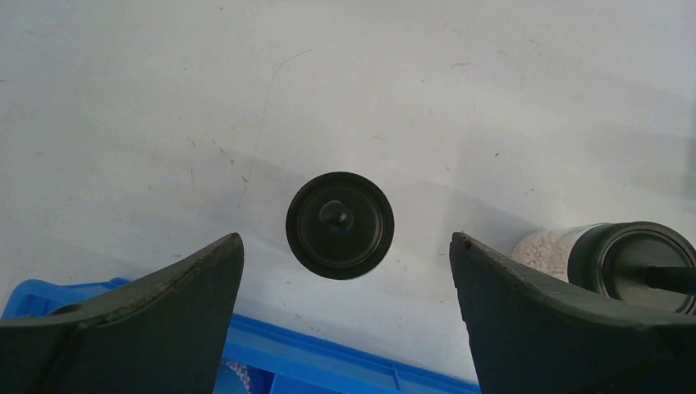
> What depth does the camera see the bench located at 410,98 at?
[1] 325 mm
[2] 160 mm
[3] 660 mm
[1]
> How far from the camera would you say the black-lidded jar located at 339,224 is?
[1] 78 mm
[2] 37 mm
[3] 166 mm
[3]
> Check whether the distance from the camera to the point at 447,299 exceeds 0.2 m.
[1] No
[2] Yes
[2]
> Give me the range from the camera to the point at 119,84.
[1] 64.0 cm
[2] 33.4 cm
[2]
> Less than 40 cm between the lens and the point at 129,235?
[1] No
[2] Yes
[2]
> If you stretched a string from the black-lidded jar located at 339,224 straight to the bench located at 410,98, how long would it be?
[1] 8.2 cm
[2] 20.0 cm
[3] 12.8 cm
[2]
